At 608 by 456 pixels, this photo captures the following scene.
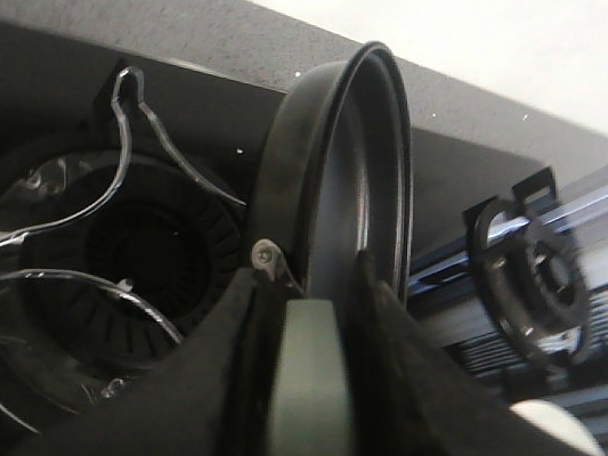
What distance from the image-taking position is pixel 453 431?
2.66 inches

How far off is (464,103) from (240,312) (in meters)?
0.668

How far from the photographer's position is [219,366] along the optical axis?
8.2cm

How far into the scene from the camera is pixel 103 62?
0.379 metres

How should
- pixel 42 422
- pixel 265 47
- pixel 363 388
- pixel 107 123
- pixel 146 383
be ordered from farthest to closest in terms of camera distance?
pixel 265 47 > pixel 107 123 > pixel 42 422 > pixel 363 388 > pixel 146 383

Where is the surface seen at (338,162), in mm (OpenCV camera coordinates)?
(15, -30, 251)

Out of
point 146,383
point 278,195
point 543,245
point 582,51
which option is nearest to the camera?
point 146,383

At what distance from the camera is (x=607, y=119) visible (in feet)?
2.973

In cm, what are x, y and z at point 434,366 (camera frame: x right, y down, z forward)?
(1.9, 2.1, 8.5)

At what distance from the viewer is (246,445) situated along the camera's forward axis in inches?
3.25

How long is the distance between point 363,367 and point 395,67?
0.177 meters

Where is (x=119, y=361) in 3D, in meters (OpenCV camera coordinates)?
(-0.088, 0.064, 0.276)

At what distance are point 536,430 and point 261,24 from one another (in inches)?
19.43

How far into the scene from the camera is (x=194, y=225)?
343 millimetres

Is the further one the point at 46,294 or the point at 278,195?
the point at 46,294

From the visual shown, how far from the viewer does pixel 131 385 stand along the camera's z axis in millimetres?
77

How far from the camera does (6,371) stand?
25.8 centimetres

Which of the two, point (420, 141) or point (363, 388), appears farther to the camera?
point (420, 141)

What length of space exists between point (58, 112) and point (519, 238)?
426 millimetres

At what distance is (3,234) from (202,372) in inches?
9.58

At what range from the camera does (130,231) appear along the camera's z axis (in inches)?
12.70

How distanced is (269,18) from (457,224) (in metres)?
0.274

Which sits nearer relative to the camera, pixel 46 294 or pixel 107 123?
pixel 46 294
